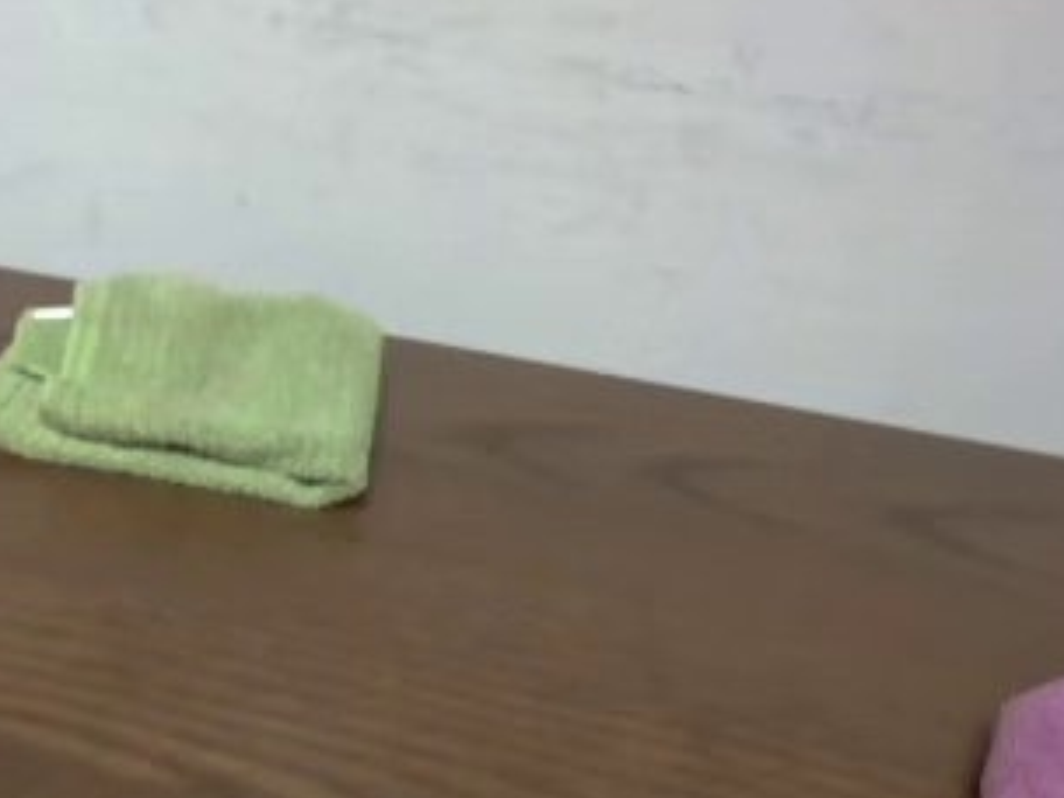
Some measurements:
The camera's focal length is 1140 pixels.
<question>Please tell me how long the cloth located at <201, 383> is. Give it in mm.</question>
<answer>About 159 millimetres, I think.</answer>
